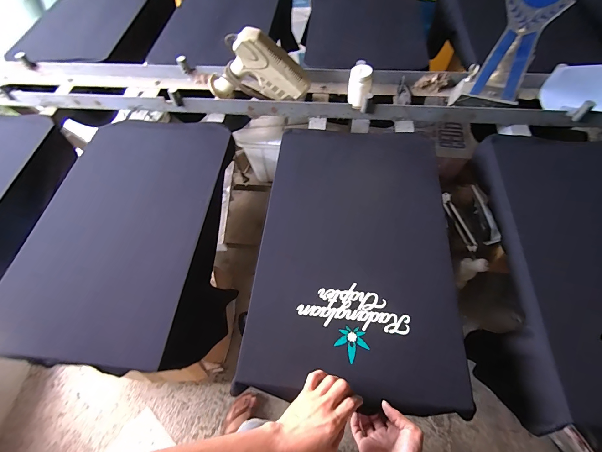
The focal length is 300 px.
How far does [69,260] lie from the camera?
710 mm

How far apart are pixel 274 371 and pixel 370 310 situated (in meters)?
0.211

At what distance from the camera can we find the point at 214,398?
1297 mm

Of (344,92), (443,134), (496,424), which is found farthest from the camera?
(443,134)

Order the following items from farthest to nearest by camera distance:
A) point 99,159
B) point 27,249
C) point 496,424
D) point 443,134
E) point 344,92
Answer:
point 443,134 > point 496,424 > point 344,92 > point 99,159 > point 27,249

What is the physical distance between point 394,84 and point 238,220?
1127 millimetres

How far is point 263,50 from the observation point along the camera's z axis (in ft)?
2.601

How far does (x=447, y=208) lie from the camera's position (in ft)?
4.279

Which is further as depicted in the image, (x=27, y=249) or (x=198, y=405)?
(x=198, y=405)

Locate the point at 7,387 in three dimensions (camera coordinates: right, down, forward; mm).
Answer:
(-1211, 668, 1239)

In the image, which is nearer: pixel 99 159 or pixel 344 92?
pixel 99 159

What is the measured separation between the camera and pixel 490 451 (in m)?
1.154

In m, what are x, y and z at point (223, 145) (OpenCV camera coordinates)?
(-0.212, -0.219, 0.818)

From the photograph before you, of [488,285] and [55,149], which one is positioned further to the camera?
[488,285]

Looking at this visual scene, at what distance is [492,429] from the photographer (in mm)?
1185

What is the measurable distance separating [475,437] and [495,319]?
463mm

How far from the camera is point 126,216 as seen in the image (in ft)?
2.406

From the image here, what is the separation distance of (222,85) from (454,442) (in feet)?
5.101

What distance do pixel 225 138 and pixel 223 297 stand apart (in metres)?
0.434

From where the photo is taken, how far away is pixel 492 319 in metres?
1.262

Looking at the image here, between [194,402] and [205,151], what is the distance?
1.097 m

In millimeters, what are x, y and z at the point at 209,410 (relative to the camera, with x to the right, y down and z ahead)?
(-391, 786, 1276)

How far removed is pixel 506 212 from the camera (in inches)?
27.42
